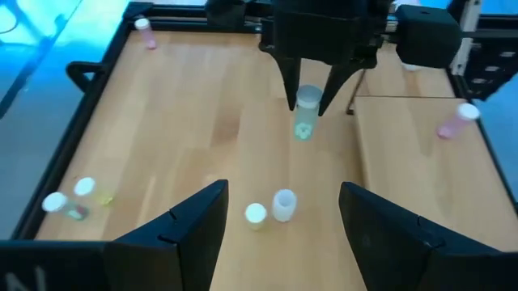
the pink bottle at column 468, row 113 ahead of fingertips along the approach axis	27.0 cm
sideways move to the pink bottle at column 468, row 113	right 28.5 cm
